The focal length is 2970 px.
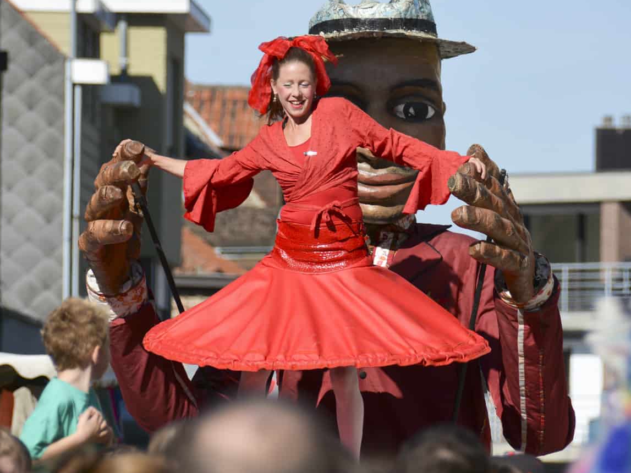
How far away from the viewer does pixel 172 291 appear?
33.6 feet

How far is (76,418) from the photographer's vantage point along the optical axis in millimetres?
11391

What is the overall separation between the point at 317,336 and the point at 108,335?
110 inches

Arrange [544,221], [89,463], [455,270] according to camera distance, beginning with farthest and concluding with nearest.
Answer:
[544,221]
[455,270]
[89,463]

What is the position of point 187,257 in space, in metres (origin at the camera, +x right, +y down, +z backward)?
(-2.89, 0.47, -67.27)

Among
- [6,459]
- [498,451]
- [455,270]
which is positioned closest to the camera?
[6,459]

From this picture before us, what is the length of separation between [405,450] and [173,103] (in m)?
50.9

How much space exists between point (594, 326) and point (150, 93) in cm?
5058

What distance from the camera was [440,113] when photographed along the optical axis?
11409mm

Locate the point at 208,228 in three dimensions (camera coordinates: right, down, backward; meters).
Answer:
(-0.36, -0.03, -10.14)

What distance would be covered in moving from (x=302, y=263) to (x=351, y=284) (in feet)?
0.82

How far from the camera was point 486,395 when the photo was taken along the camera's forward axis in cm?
1027

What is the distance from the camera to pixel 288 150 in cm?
949

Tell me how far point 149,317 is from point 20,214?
1520 inches

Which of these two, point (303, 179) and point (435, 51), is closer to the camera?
point (303, 179)

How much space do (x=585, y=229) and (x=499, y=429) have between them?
62.5 meters

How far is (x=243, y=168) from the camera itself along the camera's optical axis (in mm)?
9711

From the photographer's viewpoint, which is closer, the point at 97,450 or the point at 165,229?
the point at 97,450

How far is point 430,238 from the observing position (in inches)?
434

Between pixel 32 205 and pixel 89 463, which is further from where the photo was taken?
pixel 32 205

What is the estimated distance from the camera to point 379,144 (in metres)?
9.51

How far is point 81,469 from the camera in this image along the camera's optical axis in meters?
5.84

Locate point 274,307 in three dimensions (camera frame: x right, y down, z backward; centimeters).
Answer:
(-12, 22, -907)
